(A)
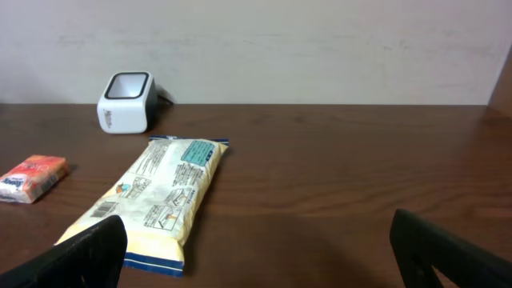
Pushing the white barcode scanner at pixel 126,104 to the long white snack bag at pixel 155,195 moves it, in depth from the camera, closer
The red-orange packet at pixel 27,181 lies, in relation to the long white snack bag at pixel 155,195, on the left side of it in the image.
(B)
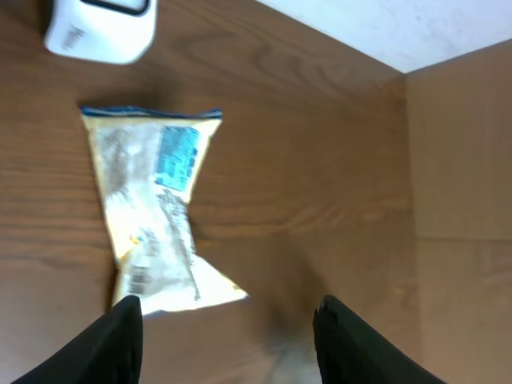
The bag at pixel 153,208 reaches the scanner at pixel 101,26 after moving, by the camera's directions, 3.9 cm to the left, 15.5 cm up and 3.0 cm back.
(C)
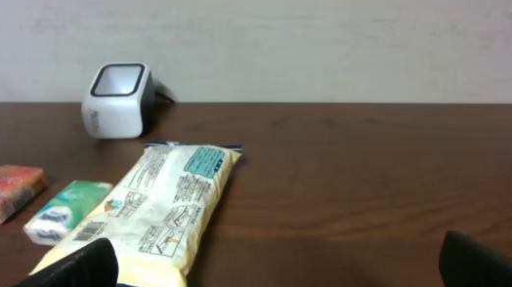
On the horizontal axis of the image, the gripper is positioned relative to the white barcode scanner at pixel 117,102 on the right.
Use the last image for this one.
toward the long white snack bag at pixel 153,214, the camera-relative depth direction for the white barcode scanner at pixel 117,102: closer
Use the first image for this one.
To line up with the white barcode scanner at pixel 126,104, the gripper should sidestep left.
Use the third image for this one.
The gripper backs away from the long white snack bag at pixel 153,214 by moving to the right.
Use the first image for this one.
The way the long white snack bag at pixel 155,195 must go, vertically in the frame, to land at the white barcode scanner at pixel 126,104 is up.
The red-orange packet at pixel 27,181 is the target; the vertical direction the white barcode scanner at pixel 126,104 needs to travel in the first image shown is down.
